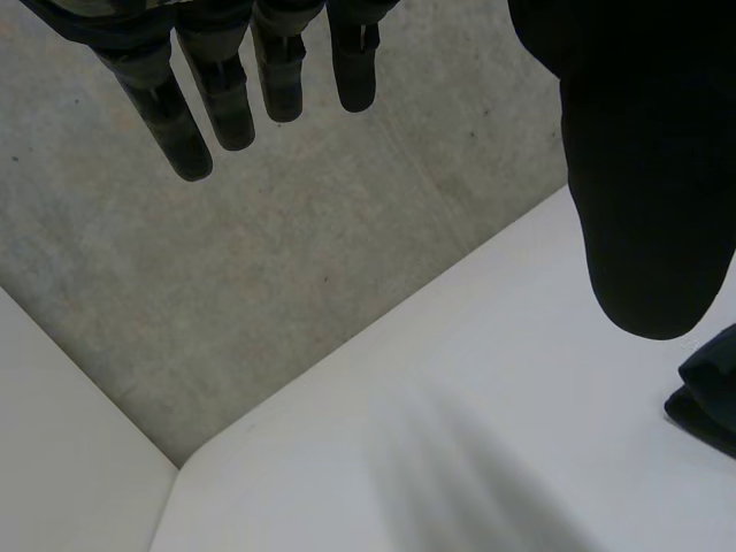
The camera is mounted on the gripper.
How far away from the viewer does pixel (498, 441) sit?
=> about 34.1 centimeters
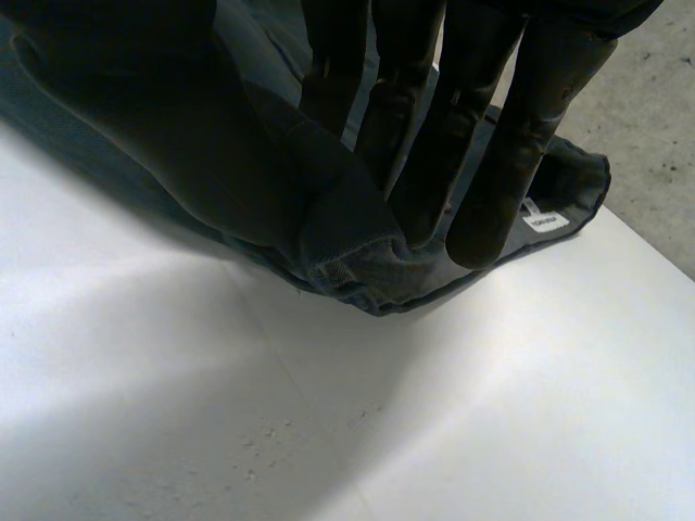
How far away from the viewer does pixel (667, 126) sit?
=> about 48.9 centimeters
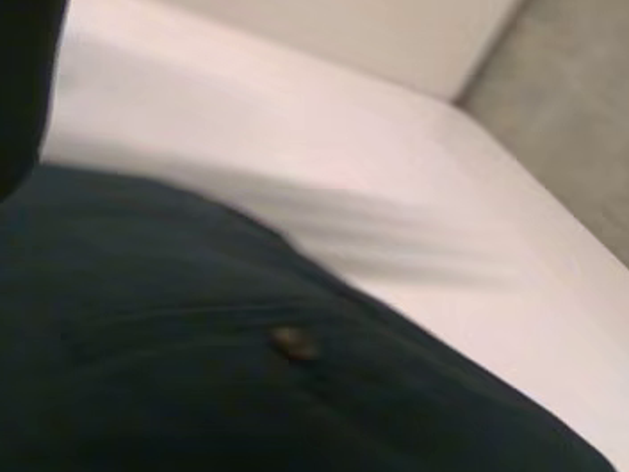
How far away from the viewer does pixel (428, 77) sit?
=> about 90.2 centimeters
